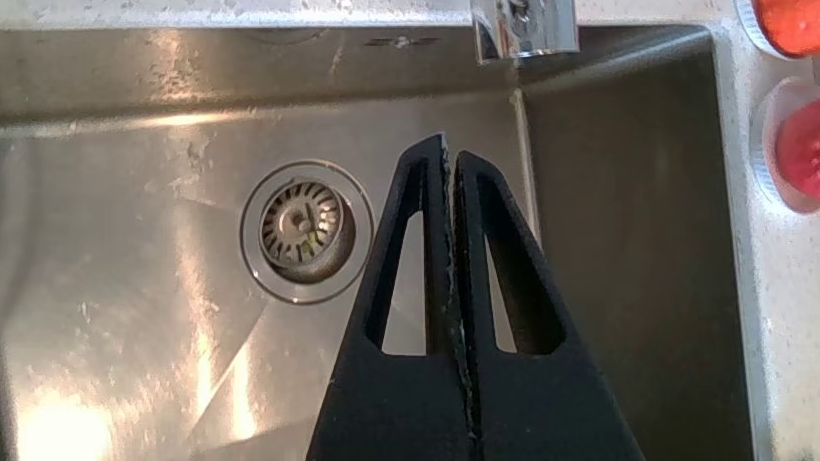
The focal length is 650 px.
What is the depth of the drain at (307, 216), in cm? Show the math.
Real size ~ 11.2 cm
Opposite edges: (307, 162), (307, 302)
Size in pixels = 302 - 162 = 140 px
Depth = focal length * real size / size in pixels = 650 * 11.2 / 140 = 52.0 cm
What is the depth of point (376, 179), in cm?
55.1
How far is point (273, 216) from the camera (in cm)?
50.1
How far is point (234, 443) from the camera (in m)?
0.475
